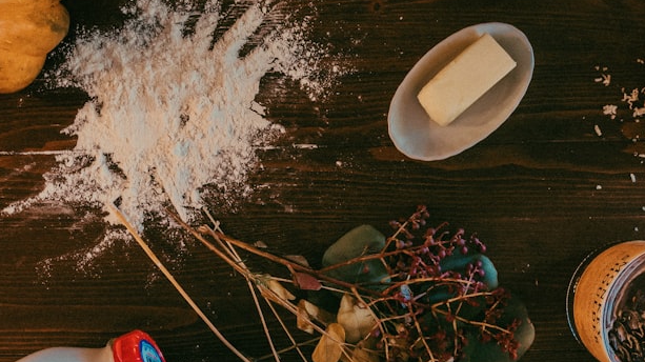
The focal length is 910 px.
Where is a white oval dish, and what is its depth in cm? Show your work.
Position in the image: (477, 115)
Edge pixels: (398, 147), (527, 40)
Size in the image = sqrt((527 - 398)^2 + (147 - 40)^2) = 168 px
Actual size ≈ 11.1 cm
Distance from the camera = focal length * actual size / size in the image = 910 * 11.1 / 168 = 60.1 cm
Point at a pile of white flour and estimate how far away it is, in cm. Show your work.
Position in the image: (177, 101)
Edge pixels: (6, 212), (290, 9)
Size in the image = sqrt((290 - 6)^2 + (212 - 9)^2) = 349 px
Actual size ≈ 23.6 cm
Distance from the camera = focal length * actual size / size in the image = 910 * 23.6 / 349 = 61.5 cm
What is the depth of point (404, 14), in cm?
61.5
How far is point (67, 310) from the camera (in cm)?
62.6
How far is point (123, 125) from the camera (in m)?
0.615
